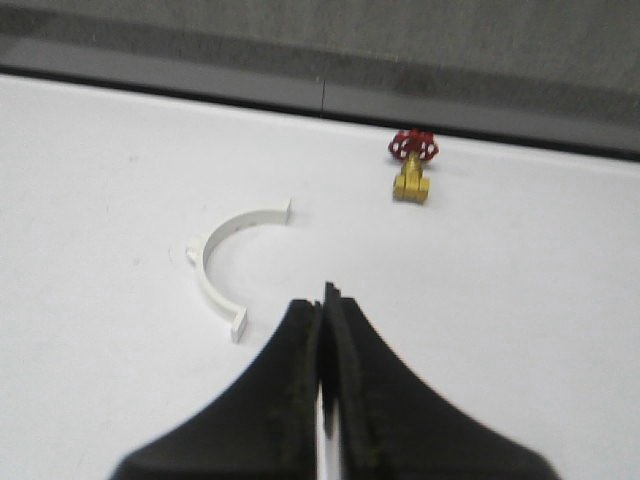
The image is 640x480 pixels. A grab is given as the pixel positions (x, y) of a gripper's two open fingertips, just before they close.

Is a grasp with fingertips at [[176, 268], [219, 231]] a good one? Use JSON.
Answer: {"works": false, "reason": "finger_hits_object"}

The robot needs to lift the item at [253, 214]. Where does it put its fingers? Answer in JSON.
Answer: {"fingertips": [[170, 247], [227, 252]]}

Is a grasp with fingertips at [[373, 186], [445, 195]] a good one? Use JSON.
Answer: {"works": true}

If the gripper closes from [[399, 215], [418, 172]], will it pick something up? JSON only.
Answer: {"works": false, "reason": "finger_hits_object"}

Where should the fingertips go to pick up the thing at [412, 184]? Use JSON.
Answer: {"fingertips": [[388, 174], [437, 187]]}

